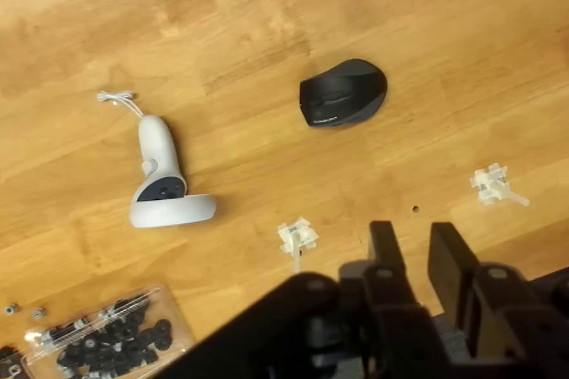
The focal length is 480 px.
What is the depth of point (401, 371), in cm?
8.4
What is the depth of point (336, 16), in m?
0.54
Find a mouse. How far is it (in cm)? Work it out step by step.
Position in the image: (345, 93)
Edges: (303, 114), (385, 76)
Size in the image = √((385 − 303)² + (114 − 76)²) = 90 px
Physical size ≈ 10.5 cm
Distance from the camera = focal length × physical size ÷ size in the image = 480 × 10.5 ÷ 90 = 56.0 cm
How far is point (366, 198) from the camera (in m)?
0.60
